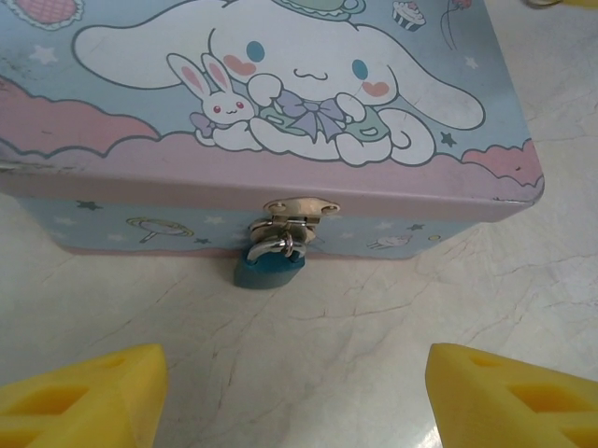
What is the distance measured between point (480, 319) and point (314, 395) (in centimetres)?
9.6

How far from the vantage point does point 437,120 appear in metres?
0.121

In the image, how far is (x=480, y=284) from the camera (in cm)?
19.3

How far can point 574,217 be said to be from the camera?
23.3cm

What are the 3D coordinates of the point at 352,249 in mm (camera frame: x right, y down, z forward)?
(26, 11, 164)

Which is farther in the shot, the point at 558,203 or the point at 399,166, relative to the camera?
the point at 558,203

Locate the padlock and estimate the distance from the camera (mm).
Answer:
(268,269), 135 mm

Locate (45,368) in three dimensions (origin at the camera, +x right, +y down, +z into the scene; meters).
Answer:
(-0.088, 0.051, 0.129)

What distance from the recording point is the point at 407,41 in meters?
0.131

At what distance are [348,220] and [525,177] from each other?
0.204 ft

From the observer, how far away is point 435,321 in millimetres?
178

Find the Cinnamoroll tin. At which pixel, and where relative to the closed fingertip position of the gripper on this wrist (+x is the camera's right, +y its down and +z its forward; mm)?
[448,187], offset (47, -47, 20)

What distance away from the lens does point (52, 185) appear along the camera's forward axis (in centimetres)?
8.8

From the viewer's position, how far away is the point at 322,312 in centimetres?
16.4

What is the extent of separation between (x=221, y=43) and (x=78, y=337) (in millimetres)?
115

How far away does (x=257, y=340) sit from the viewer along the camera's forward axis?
0.152 m

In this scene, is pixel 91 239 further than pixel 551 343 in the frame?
No

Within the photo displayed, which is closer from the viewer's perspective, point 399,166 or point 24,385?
point 24,385

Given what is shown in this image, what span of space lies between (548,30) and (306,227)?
0.333 metres
